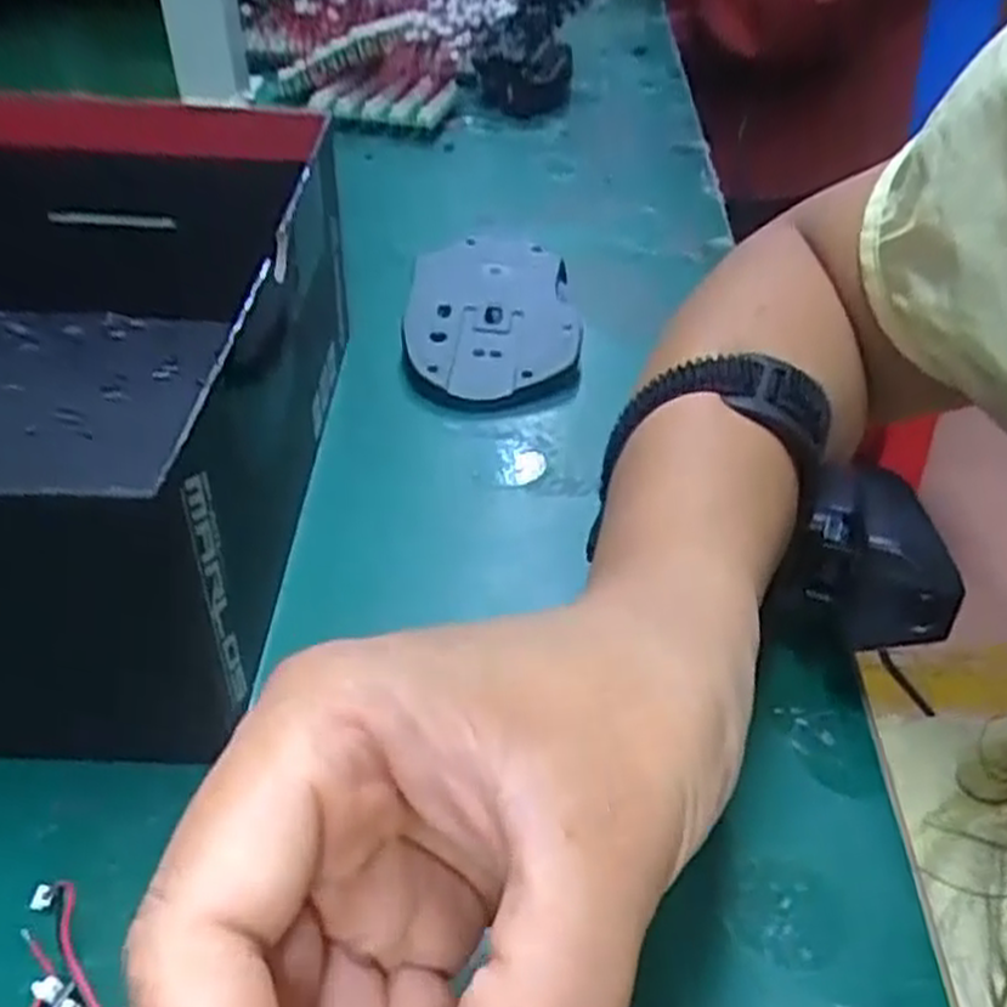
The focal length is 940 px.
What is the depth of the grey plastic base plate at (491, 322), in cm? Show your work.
Edges: (401, 328), (582, 328)
Real span: about 7.8 cm
Span in pixels = 582 - 401 = 181 px
Distance from the camera = focal length * real span / span in pixels = 940 * 7.8 / 181 = 40.5 cm
